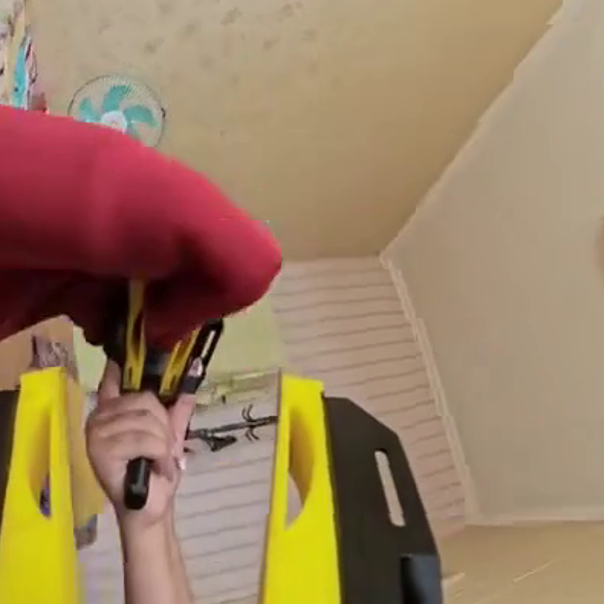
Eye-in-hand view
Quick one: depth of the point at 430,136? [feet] 8.1 feet
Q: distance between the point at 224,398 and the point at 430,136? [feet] 6.6 feet
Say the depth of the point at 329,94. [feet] 6.5 feet
